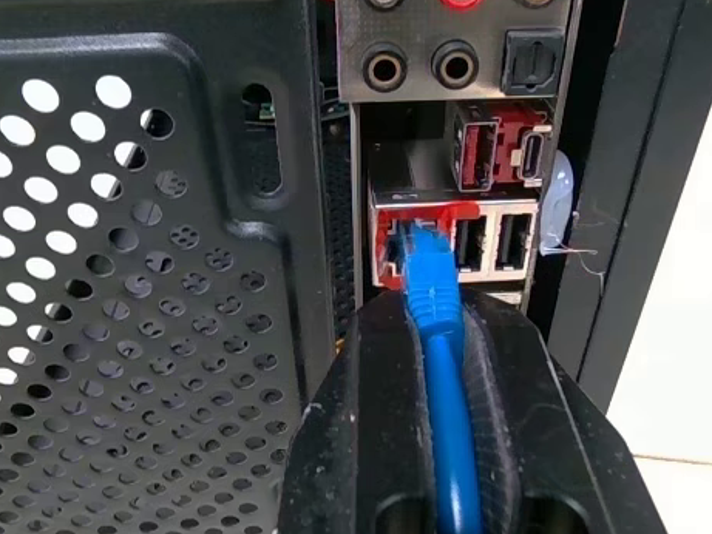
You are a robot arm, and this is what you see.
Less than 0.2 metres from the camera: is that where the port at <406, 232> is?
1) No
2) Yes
2) Yes
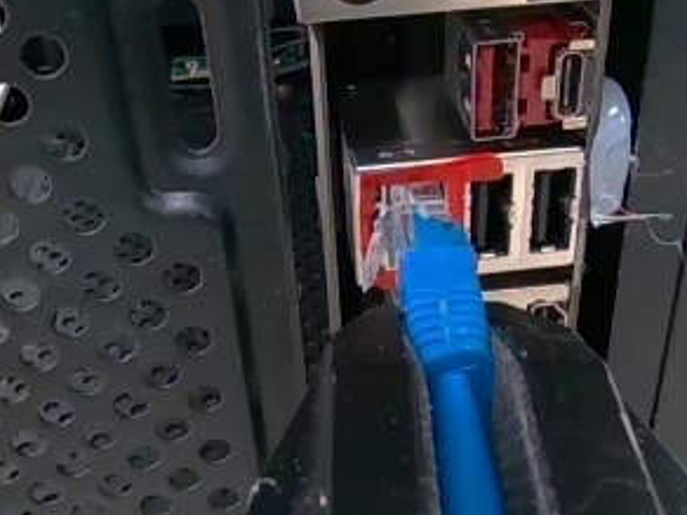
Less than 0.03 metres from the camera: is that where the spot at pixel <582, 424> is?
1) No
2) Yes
1) No
